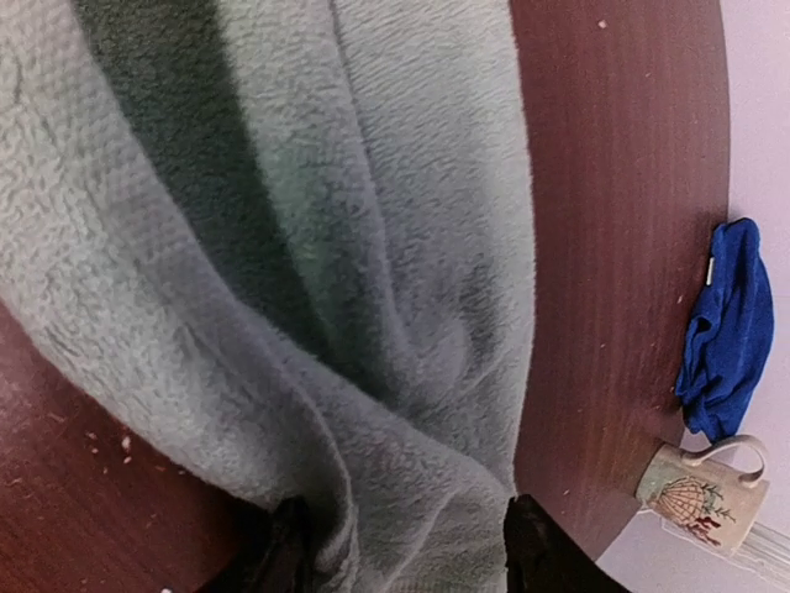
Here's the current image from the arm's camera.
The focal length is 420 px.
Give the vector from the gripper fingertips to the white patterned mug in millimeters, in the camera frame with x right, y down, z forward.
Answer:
(305, 148, 220)
